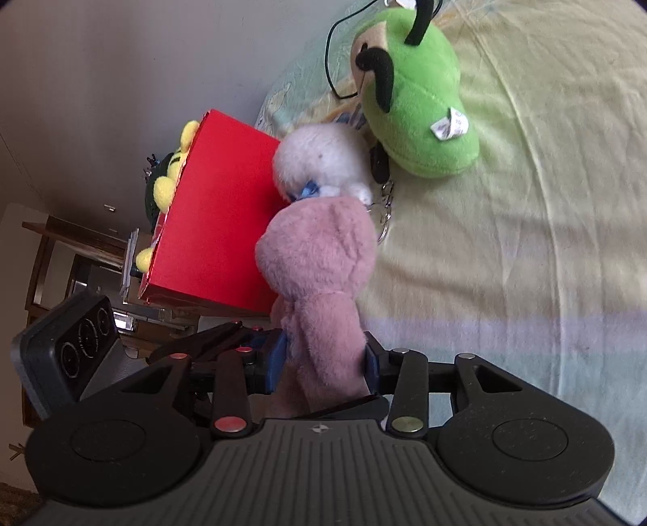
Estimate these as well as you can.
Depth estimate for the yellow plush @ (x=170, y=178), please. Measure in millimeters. 262 mm
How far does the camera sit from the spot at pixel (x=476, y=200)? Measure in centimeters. 15 cm
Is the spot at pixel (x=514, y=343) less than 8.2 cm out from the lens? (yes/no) no
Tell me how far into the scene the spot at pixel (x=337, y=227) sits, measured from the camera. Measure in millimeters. 128 mm
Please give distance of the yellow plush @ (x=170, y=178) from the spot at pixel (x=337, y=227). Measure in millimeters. 216 mm
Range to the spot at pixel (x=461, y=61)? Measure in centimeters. 18 cm
